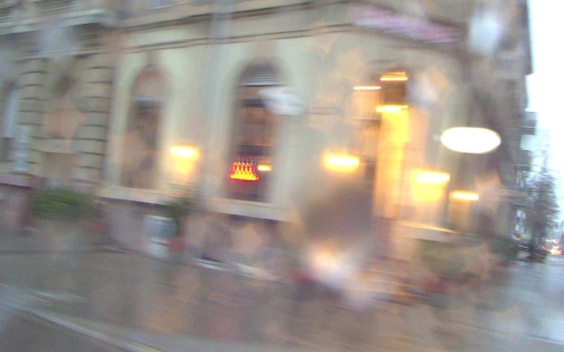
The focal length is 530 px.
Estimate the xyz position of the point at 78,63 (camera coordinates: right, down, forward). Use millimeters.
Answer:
(-6377, -3367, 17866)

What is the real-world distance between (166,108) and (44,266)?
18.8ft

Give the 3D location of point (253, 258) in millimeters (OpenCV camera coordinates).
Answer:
(-670, 1902, 12665)

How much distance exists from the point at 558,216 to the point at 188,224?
66.7 metres

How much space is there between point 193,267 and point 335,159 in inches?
170

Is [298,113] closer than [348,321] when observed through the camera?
No

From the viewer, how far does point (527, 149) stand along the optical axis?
944cm

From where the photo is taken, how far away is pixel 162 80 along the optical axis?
50.6 ft

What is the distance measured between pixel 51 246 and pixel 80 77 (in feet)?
18.4

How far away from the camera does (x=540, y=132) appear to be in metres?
9.26

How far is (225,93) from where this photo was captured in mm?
13897

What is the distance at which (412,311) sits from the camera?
10.3m

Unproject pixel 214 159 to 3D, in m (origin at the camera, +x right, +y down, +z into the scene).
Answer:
(-1.68, -0.39, 13.79)

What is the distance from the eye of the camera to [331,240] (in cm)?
1069

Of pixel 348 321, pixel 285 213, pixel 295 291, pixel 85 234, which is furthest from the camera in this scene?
pixel 85 234

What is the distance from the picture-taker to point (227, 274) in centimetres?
1242

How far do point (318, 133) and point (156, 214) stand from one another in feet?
18.1

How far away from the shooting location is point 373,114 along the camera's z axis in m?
13.5

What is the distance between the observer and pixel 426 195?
12.1 metres

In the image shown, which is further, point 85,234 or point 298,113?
point 85,234

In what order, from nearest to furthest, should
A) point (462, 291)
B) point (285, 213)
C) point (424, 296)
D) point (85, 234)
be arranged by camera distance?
point (424, 296) < point (285, 213) < point (462, 291) < point (85, 234)

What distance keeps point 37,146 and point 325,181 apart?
38.0 feet
